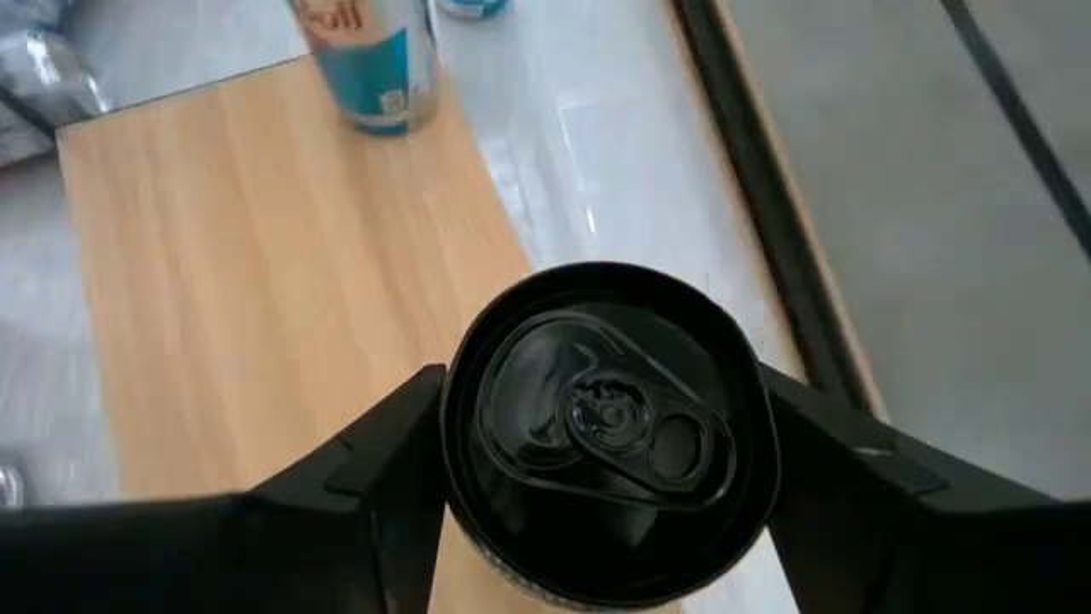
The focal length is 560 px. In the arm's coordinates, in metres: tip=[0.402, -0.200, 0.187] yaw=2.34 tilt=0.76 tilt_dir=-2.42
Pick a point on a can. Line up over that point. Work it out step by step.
Can: at (369, 34)
Going straight down, the gripper lands at: (593, 401)
Error right in the image ≈ -0.075 m
Error up in the image ≈ 0.154 m
Image right, in the arm's axes = (cos(yaw), sin(yaw)) = (cos(2.34), sin(2.34)) = (-0.696, 0.718)
Image up, in the arm's axes = (-sin(yaw), cos(yaw)) = (-0.718, -0.696)
Move = error right * image right + error up * image up = -0.075 * (-0.696, 0.718) + 0.154 * (-0.718, -0.696) = (-0.058, -0.161) m
New position = tip + move = (0.402, -0.200) + (-0.058, -0.161) = (0.344, -0.361) m
Length of the move = sqrt((-0.058)^2 + (-0.161)^2) = 0.171 m
Lined up before moving (within 0.02 m)? 0.171 >= 0.02, so no
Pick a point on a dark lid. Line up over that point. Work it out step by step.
Dark lid: at (611, 442)
Going straight down, the gripper lands at: (593, 401)
Error right in the image ≈ -0.001 m
Error up in the image ≈ -0.011 m
Image right, in the arm's axes = (cos(yaw), sin(yaw)) = (cos(2.34), sin(2.34)) = (-0.696, 0.718)
Image up, in the arm's axes = (-sin(yaw), cos(yaw)) = (-0.718, -0.696)
Move = error right * image right + error up * image up = -0.001 * (-0.696, 0.718) + (-0.011) * (-0.718, -0.696) = (0.009, 0.007) m
New position = tip + move = (0.402, -0.200) + (0.009, 0.007) = (0.411, -0.193) m
Length of the move = sqrt(0.009^2 + 0.007^2) = 0.011 m
Lined up before moving (within 0.02 m)? 0.011 < 0.02, so yes
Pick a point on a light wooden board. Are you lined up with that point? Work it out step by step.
Light wooden board: at (300, 253)
Going straight down, the gripper lands at: (593, 401)
Error right in the image ≈ -0.120 m
Error up in the image ≈ 0.101 m
Image right, in the arm's axes = (cos(yaw), sin(yaw)) = (cos(2.34), sin(2.34)) = (-0.696, 0.718)
Image up, in the arm's axes = (-sin(yaw), cos(yaw)) = (-0.718, -0.696)
Move = error right * image right + error up * image up = -0.120 * (-0.696, 0.718) + 0.101 * (-0.718, -0.696) = (0.011, -0.156) m
New position = tip + move = (0.402, -0.200) + (0.011, -0.156) = (0.413, -0.356) m
Length of the move = sqrt(0.011^2 + (-0.156)^2) = 0.156 m
Lined up (within 0.02 m)? 0.156 >= 0.02, so no
